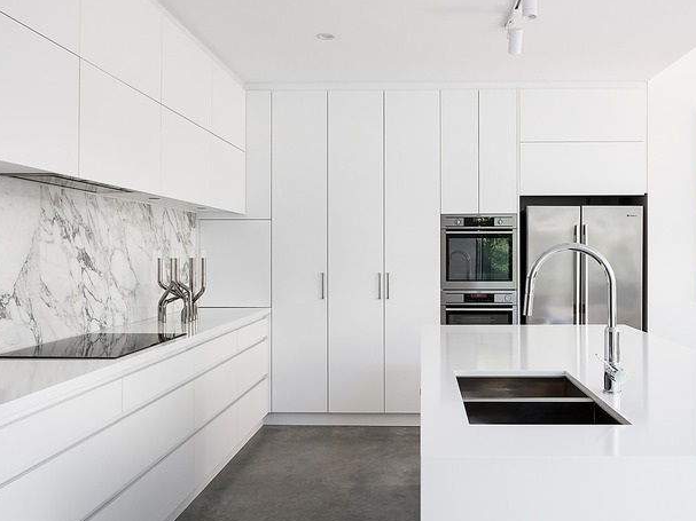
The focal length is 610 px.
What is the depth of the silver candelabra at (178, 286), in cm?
361.3
